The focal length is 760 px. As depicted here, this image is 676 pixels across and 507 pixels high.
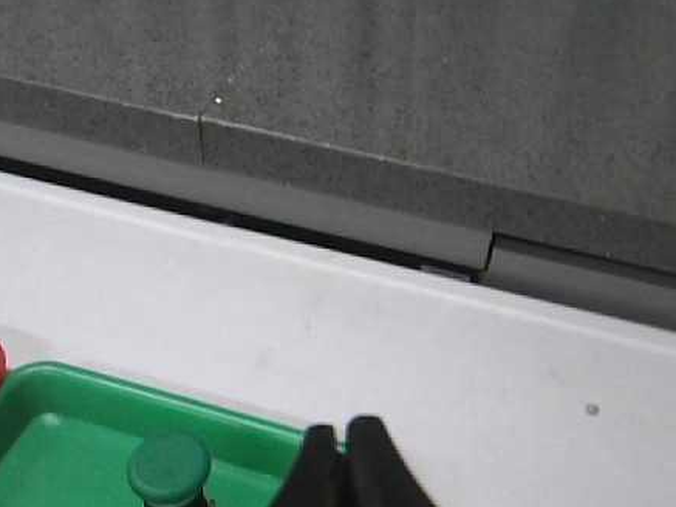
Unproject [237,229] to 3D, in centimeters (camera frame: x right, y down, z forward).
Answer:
(-8.2, -1.9, 61.8)

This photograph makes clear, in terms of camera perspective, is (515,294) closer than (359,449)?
No

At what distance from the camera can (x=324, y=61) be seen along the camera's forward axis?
635 mm

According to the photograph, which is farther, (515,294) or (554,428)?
(515,294)

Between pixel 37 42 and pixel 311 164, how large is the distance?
10.13 inches

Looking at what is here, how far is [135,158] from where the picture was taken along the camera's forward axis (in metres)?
0.614

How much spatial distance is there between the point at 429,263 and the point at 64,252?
0.281 meters

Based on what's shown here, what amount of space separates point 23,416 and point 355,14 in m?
0.454

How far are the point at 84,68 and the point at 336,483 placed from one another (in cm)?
56.7

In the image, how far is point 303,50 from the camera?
0.647 m

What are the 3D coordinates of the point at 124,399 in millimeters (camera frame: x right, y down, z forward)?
(-126, 87, 451)

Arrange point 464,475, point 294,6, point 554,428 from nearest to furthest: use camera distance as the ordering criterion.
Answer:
point 464,475
point 554,428
point 294,6

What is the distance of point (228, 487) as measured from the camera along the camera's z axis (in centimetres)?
43.6

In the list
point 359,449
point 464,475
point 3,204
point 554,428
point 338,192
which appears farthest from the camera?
point 3,204

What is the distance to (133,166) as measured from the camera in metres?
0.615

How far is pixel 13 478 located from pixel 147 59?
340 mm

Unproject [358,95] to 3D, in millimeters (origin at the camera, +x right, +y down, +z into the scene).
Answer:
(16, -123, 597)

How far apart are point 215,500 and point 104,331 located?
0.512ft

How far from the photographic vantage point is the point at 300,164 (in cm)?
55.3

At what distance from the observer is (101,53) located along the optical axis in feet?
2.026

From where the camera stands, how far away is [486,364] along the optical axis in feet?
1.716

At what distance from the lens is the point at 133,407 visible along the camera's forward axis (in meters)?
0.450

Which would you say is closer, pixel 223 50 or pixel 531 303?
pixel 531 303
